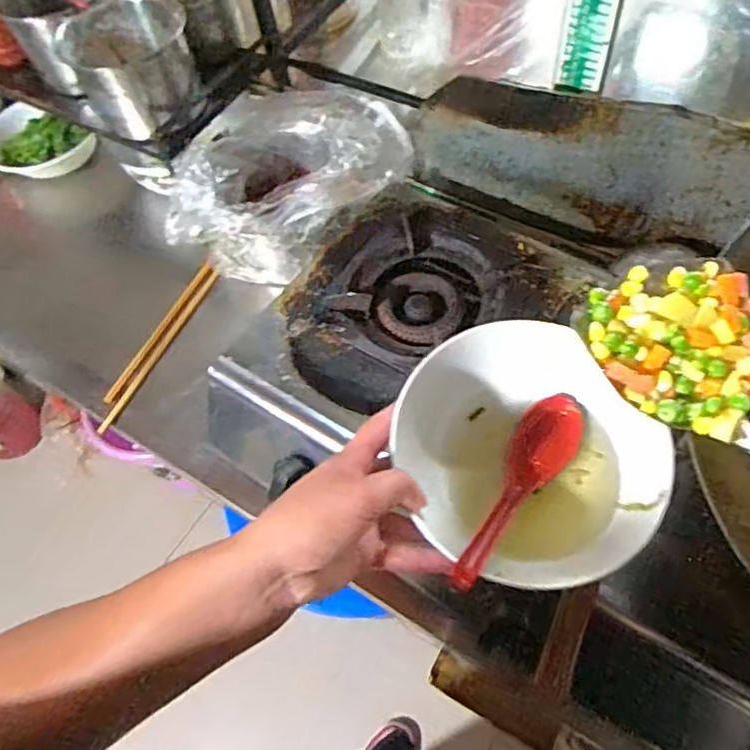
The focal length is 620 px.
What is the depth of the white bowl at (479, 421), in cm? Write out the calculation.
Edge pixels: (387, 452), (674, 452)
Real size ~ 19.2 cm
Apparent size = 674 - 387 = 287 px
Depth = focal length * real size / apparent size = 620 * 19.2 / 287 = 41.5 cm
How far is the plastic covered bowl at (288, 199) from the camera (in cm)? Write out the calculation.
Edge pixels: (214, 267), (388, 105)
Real size ~ 29.2 cm
Apparent size = sqrt((388 - 214)**2 + (267 - 105)**2) = 238 px
Depth = focal length * real size / apparent size = 620 * 29.2 / 238 = 76.1 cm
